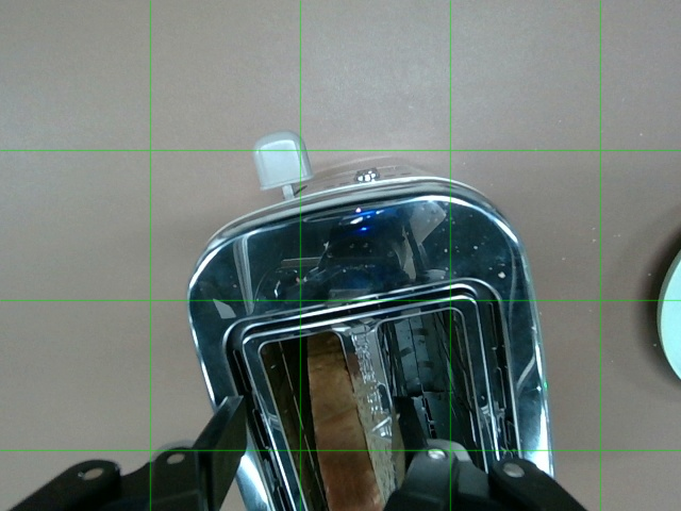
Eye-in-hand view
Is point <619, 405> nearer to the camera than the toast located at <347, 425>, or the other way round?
toast located at <347, 425>
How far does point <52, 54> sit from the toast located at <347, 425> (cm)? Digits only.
36.4
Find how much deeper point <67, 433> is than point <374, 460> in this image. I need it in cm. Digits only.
26.9
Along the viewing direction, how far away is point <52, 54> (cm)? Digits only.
32.4
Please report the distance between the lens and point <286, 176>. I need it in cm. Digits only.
20.7
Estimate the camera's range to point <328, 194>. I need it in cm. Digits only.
16.8
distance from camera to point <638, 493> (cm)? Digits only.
40.6
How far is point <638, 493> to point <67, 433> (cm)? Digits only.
57.8
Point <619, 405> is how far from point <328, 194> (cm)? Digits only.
37.7
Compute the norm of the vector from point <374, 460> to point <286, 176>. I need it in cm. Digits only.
13.5
